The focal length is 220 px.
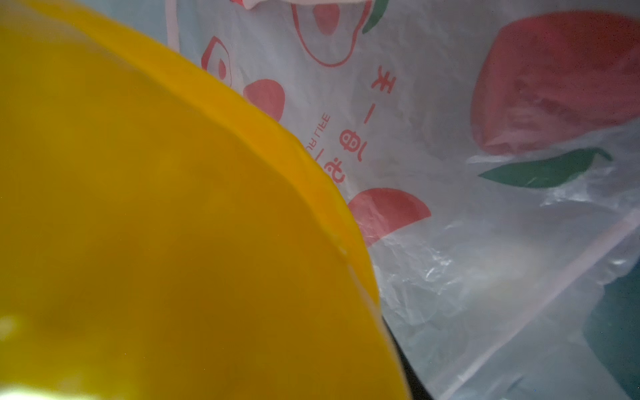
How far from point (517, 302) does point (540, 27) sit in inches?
4.86

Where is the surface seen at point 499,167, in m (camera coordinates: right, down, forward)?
(0.085, -0.014, 0.107)

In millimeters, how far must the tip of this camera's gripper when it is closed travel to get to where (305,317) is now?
20

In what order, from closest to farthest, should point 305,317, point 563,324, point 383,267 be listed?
point 305,317, point 563,324, point 383,267

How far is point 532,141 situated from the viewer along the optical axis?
97 mm

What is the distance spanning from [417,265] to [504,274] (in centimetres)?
4.6

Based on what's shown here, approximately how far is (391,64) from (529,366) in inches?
7.00

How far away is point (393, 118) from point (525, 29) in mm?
60

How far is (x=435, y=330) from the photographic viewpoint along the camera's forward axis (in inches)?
6.32

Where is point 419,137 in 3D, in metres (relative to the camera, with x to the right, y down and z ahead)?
(0.055, -0.031, 0.125)

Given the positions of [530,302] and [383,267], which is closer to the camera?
[530,302]

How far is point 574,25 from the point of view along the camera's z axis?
0.08 meters

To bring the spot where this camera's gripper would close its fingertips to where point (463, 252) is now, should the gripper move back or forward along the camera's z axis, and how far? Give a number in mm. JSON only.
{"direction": "forward", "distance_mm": 38}

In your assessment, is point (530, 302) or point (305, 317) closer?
point (305, 317)

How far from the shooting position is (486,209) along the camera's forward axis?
118 mm

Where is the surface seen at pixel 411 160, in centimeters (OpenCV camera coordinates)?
(5.3, -2.1, 13.2)

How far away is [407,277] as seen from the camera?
161mm

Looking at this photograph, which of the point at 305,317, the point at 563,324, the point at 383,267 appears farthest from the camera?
the point at 383,267

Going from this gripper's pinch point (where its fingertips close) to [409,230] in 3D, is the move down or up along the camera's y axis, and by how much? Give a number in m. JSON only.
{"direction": "up", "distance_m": 0.031}

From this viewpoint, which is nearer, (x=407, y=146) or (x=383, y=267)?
(x=407, y=146)

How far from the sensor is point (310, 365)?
73 millimetres

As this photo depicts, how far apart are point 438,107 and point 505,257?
82 millimetres

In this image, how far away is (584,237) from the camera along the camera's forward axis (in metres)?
0.10

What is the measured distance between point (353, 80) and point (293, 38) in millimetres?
51

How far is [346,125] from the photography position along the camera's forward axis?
148mm

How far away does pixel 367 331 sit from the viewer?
0.263 ft

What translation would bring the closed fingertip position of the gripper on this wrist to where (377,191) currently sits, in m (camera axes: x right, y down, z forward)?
(0.033, -0.055, 0.058)
